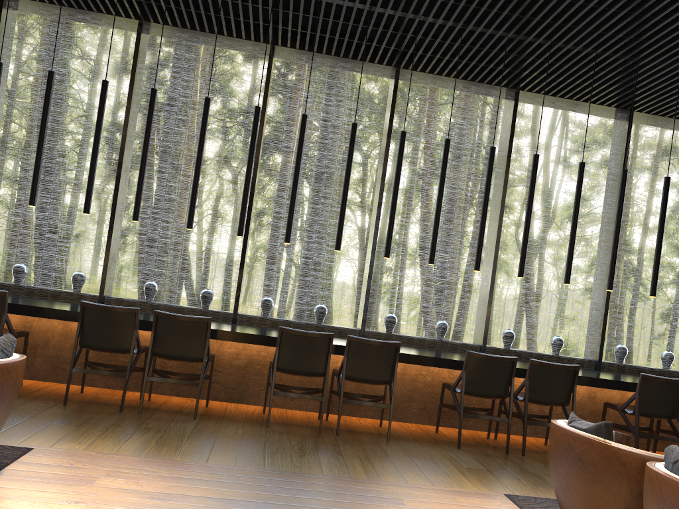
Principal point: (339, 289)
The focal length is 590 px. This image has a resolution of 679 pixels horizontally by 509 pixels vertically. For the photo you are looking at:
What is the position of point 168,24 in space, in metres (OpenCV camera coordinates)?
(-1.94, -3.01, 6.66)

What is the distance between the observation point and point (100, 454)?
11.4 ft

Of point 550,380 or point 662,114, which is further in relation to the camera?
point 662,114

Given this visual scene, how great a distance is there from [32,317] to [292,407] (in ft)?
8.28

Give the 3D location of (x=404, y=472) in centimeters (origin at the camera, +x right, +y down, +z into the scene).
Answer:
(45, 125, 401)

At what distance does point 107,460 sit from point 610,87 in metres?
6.47

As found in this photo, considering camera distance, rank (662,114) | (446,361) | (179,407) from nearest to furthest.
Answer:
(179,407) < (446,361) < (662,114)

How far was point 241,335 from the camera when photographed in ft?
17.2

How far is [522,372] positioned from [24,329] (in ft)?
15.2

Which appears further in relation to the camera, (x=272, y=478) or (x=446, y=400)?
(x=446, y=400)

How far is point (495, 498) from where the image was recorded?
12.1 ft

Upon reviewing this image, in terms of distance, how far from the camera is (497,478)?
13.7 ft

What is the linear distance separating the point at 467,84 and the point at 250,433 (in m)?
5.02

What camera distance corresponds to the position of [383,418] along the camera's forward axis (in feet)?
18.8

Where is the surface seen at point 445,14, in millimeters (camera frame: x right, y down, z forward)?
(1095, -2830, 6038)

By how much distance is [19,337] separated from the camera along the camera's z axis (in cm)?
490

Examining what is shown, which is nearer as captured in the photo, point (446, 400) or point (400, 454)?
point (400, 454)

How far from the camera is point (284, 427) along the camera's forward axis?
484 centimetres

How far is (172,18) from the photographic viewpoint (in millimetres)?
6661

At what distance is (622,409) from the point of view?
5.39 metres

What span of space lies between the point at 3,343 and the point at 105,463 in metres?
0.90

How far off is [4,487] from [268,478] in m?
1.36

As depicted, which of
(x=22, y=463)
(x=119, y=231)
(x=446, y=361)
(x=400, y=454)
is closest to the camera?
(x=22, y=463)
